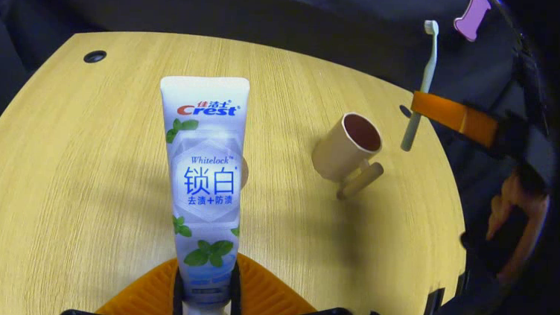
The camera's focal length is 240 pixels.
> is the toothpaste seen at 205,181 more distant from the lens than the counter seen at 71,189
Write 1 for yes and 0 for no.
0
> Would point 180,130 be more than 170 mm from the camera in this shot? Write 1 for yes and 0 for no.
0
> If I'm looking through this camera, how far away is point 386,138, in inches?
I'd say 20.5 in.
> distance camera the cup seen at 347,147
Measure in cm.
The cup seen at 347,147 sits about 31.9 cm away.
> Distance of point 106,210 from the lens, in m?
Approximately 0.219 m.
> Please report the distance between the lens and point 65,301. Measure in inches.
Roughly 5.2 in.
